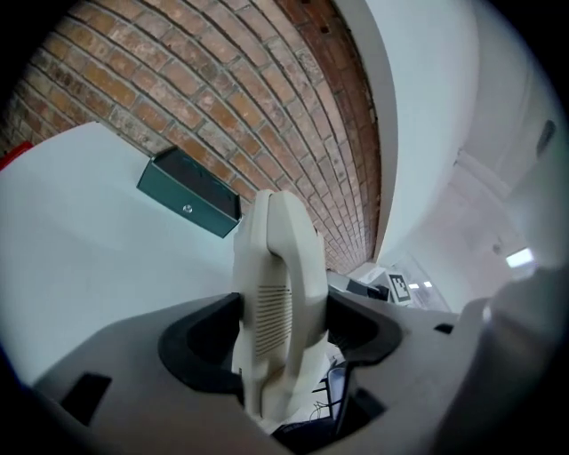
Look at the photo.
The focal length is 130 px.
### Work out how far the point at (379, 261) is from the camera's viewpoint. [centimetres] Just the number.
236.7

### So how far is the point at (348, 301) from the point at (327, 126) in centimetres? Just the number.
53.7

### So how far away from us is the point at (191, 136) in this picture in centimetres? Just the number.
28.1

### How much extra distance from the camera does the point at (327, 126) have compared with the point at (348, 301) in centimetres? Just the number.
33.8

